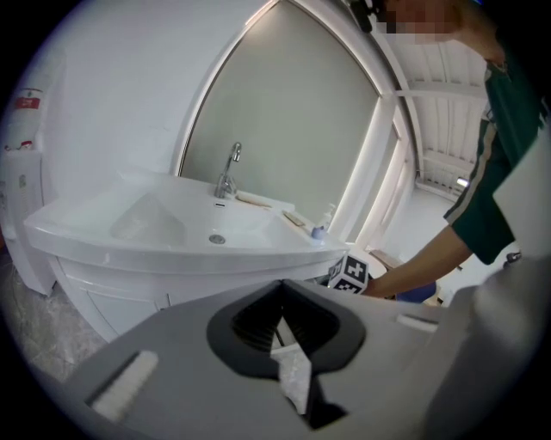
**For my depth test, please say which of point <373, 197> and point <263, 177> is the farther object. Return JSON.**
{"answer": "point <373, 197>"}

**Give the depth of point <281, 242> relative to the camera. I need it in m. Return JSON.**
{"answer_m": 0.602}

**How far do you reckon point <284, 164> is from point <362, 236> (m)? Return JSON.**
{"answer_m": 2.046}

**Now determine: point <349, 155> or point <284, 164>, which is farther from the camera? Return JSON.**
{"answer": "point <349, 155>"}

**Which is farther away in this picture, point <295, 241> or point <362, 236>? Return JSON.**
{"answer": "point <362, 236>"}

